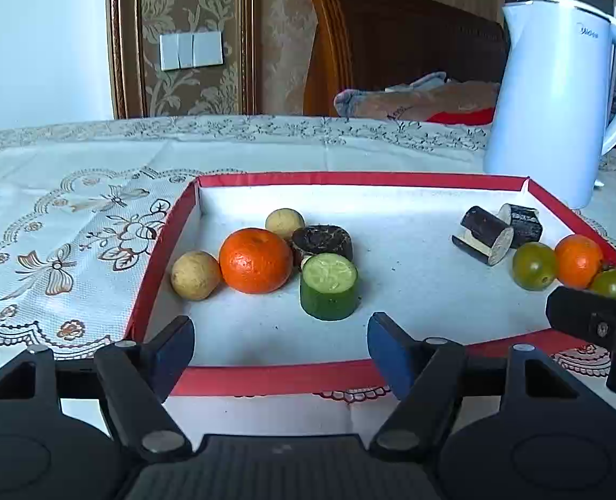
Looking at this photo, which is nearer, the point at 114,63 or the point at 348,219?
the point at 348,219

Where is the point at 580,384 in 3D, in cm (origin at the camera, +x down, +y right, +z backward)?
(3.1, 6.2, -7.2)

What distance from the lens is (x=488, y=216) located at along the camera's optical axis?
0.891 feet

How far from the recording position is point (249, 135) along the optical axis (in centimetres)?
52.4

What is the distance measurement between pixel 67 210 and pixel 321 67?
103.0 centimetres

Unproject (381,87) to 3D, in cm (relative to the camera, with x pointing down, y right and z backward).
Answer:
(-55.8, 26.2, -129.6)

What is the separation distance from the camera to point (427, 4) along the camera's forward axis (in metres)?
1.46

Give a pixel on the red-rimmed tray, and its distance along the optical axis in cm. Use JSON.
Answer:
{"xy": [264, 379], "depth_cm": 16.5}

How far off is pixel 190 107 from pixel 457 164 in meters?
0.73

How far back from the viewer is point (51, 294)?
0.22 m

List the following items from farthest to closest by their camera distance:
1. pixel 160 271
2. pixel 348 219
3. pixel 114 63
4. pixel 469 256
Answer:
pixel 114 63 → pixel 348 219 → pixel 469 256 → pixel 160 271

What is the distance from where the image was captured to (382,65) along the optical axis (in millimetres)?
1284

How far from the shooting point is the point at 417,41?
4.627 ft

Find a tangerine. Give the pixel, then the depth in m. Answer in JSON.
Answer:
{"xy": [255, 260], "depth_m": 0.226}

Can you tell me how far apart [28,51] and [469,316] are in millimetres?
969

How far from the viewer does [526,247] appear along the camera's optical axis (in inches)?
9.82

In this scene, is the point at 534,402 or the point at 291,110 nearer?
the point at 534,402

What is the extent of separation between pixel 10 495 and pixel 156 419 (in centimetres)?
3.2

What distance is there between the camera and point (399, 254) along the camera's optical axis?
0.29m
